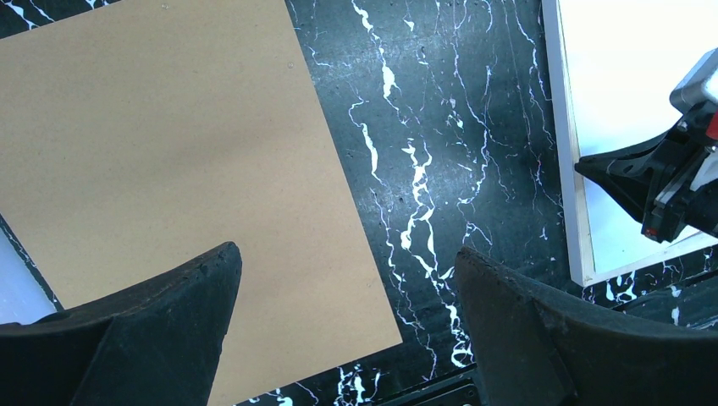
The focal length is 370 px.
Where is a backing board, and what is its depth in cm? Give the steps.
Pixel: (169, 152)
Opposite edges: (29, 252), (334, 146)
Size in the image = √((334 − 29)² + (252 − 146)²) = 323 px
Real size ≈ 30.4 cm
Depth = focal length × real size / size in the image = 370 × 30.4 / 323 = 34.8 cm
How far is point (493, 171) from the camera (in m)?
0.38
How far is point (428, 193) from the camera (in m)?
0.38
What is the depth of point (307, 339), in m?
0.40
